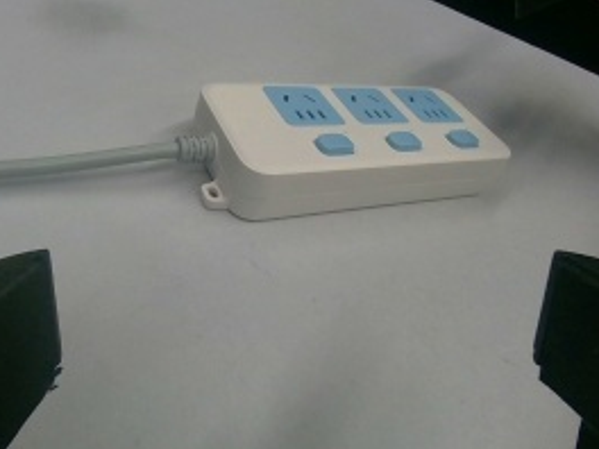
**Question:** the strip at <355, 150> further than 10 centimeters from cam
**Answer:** yes

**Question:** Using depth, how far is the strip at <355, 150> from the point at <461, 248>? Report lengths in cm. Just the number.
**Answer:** 7.5

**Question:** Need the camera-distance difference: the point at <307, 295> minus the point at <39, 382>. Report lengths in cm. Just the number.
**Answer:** 12.6

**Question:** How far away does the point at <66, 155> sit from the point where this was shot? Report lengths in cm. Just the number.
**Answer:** 20.2

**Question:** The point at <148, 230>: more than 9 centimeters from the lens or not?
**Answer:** yes

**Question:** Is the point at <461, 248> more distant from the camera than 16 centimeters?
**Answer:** yes

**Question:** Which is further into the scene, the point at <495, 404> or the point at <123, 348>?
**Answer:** point at <495, 404>

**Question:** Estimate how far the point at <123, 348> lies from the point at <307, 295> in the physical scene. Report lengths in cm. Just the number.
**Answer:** 7.6

